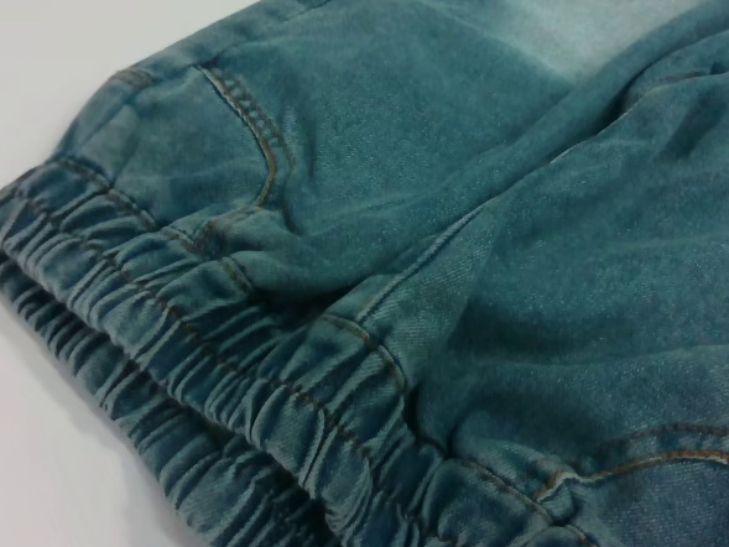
At which pixel can you see the gathered waistband, and how far away, in mm?
Answer: [271, 416], 201 mm
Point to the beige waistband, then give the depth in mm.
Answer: can't see any beige waistband
Distance from camera to the surface at [392, 11]: does it exceed 100 mm? Reply YES or NO.
Answer: YES
